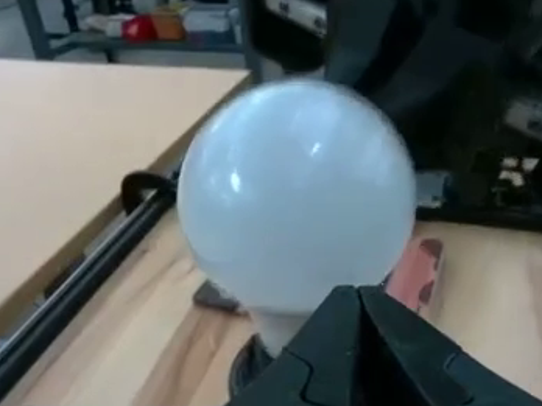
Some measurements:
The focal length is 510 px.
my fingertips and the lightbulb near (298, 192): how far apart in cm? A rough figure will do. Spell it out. Three centimetres.
